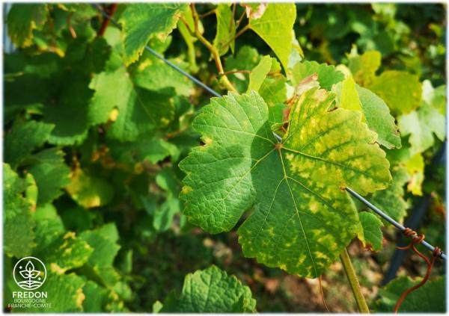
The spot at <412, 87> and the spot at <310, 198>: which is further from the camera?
spot at <412, 87>

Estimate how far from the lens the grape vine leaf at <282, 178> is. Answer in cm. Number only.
46.8

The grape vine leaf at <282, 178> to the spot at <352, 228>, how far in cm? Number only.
5.4

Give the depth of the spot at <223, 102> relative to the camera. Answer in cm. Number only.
46.8

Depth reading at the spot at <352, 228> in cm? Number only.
45.4

